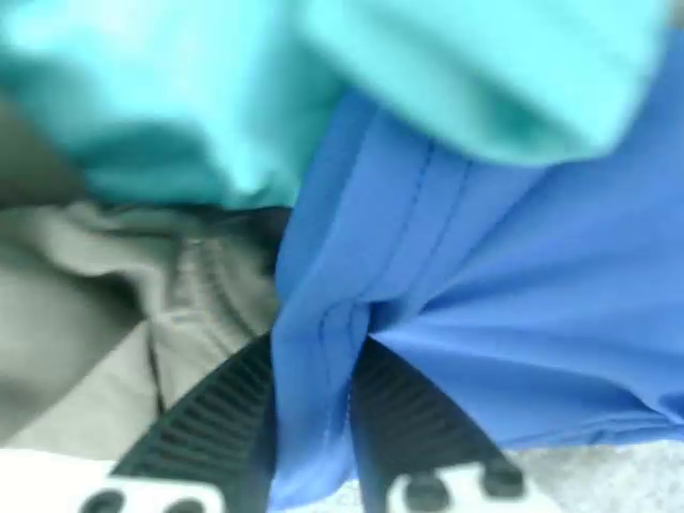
Prompt: distance camera the grey cloth at <108, 310>
Answer in inches. Reply in plain English.
Response: Estimated at 4.0 in.

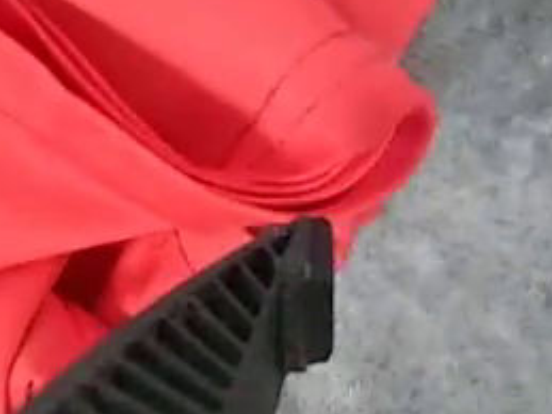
Prompt: distance camera the surface at <203, 218>
Answer in inches. Reply in plain English.
Response: Estimated at 6.5 in.

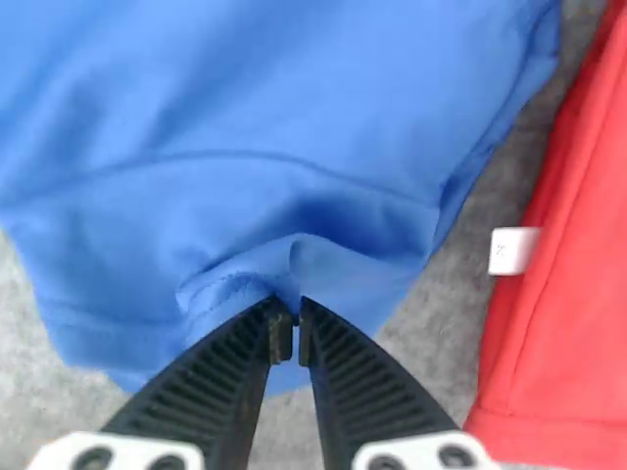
Prompt: distance camera the surface at <153, 128>
Answer in inches. Reply in plain English.
Response: Estimated at 5.3 in.

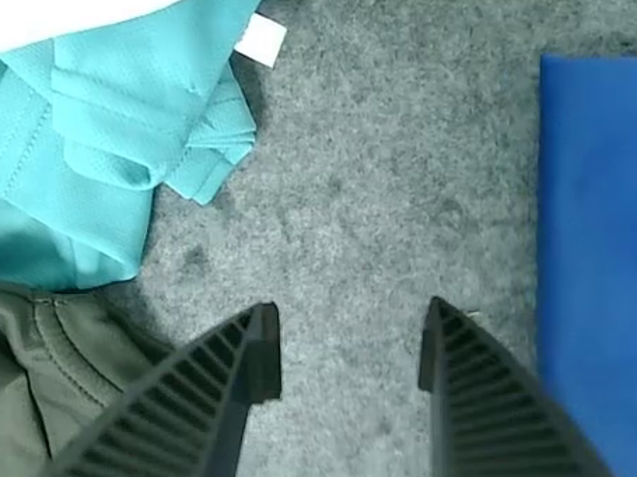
Prompt: distance camera the surface at <69, 343>
Answer in inches. Reply in plain English.
Response: Estimated at 8.7 in.

